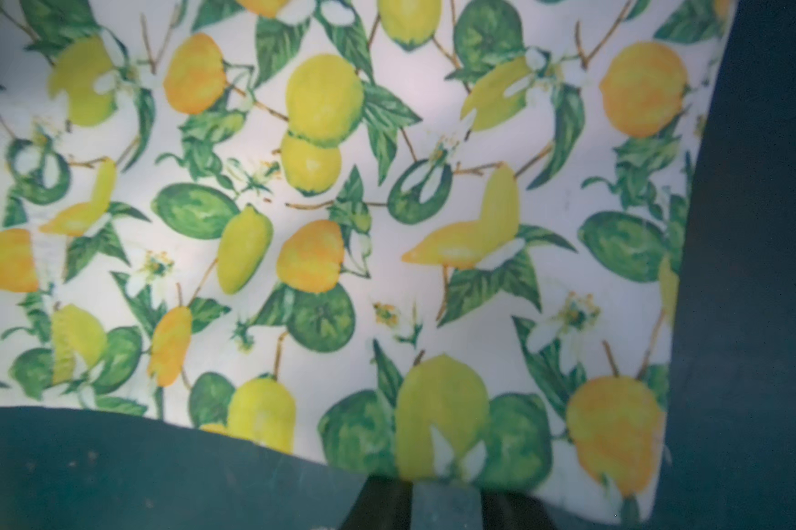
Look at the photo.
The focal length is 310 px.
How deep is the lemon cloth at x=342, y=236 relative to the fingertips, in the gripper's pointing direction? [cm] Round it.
Roughly 4 cm.
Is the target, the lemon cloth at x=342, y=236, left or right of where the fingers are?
Pretty sure it's left.
